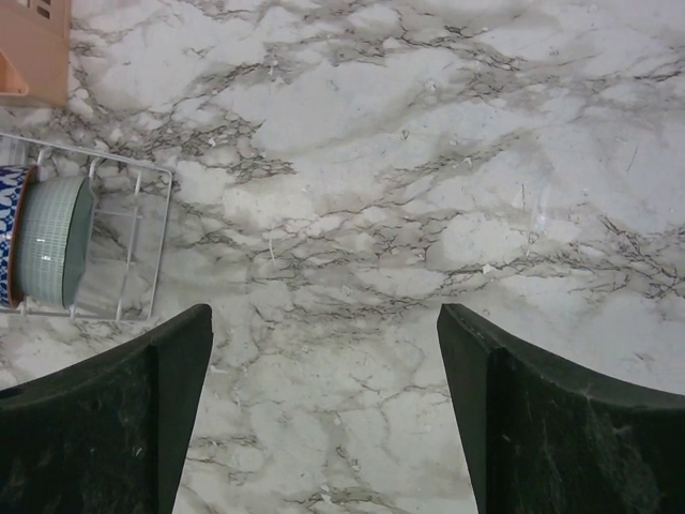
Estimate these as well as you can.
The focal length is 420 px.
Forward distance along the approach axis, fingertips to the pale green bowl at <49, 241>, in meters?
About 0.123 meters.
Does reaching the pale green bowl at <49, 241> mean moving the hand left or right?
Left.
